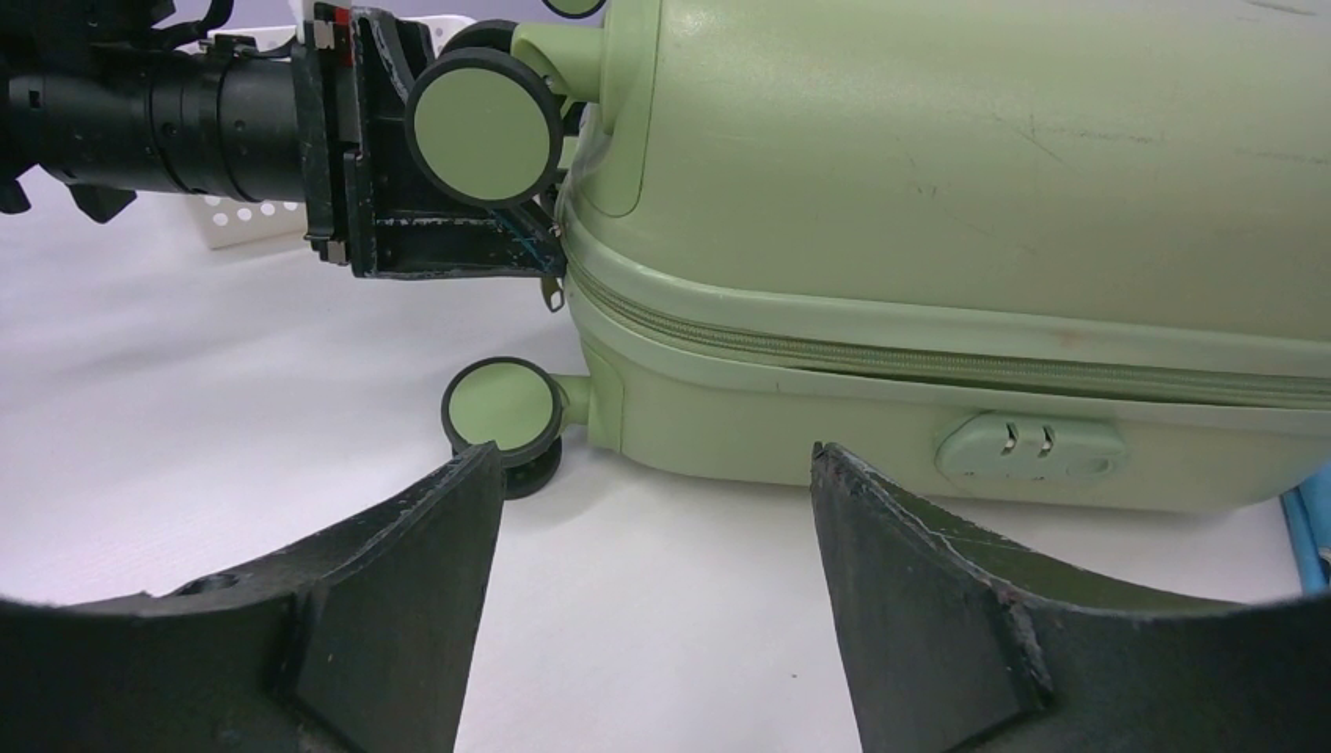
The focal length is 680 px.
**what is distance of the sage-green suitcase to the camera
Tell me briefly.**
About 22.9 centimetres from the camera.

**Roughly how long would you say the small lock plate at (1014, 447) is? Tell me briefly.**
I make the small lock plate at (1014, 447) about 7.6 centimetres.

